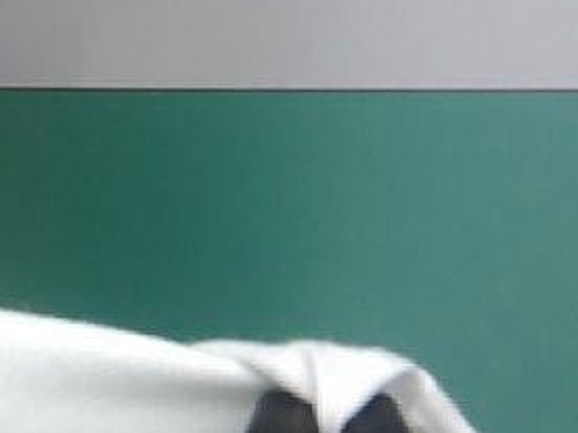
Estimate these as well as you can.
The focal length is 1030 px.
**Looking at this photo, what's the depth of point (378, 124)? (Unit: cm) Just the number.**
69.6

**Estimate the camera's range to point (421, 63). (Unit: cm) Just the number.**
156.4

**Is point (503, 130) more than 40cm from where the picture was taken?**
Yes

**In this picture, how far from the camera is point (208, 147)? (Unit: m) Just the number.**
0.701

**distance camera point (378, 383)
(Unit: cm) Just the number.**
12.1

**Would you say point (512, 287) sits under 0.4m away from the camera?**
No

